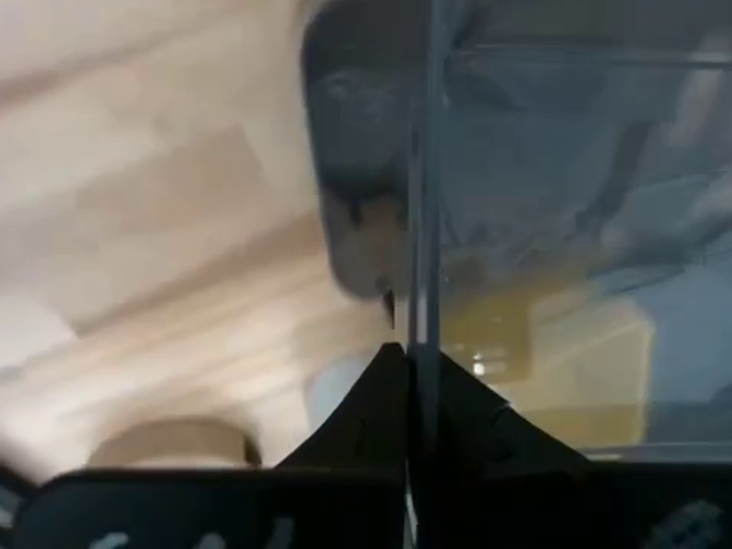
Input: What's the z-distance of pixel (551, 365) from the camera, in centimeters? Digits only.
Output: 26.3
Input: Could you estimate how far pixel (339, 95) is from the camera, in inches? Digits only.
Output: 10.3
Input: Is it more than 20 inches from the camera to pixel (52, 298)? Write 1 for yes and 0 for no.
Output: 0
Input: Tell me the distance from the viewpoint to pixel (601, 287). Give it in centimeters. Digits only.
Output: 26.3
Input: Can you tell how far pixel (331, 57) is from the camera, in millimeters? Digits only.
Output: 250
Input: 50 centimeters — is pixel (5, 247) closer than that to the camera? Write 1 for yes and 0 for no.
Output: 1
